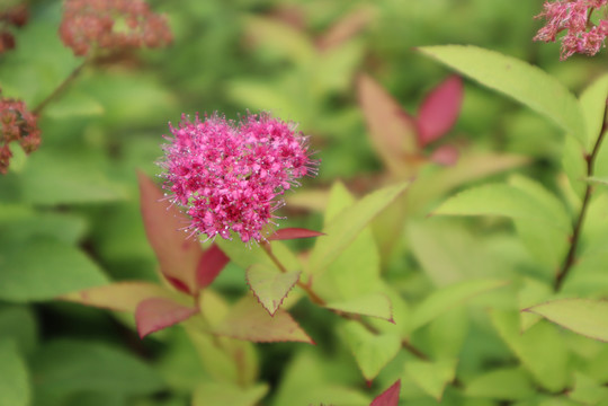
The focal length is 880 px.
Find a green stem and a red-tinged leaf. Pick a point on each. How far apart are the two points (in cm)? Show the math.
Green stem: pixel (338, 312), depth ~ 24.9 cm
Red-tinged leaf: pixel (169, 237), depth ~ 25.6 cm
Difference in the image plane ~ 5.3 cm
Depth difference = 25.6 - 24.9 = 0.7 cm
Total distance = sqrt(difference in the image plane**2 + depth difference**2) = sqrt(5.3**2 + 0.7**2) = 5.3 cm
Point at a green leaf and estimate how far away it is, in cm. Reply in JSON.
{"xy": [516, 82], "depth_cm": 23.9}
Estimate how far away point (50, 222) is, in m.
0.323
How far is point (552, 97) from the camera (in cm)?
23.8
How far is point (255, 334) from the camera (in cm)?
23.4
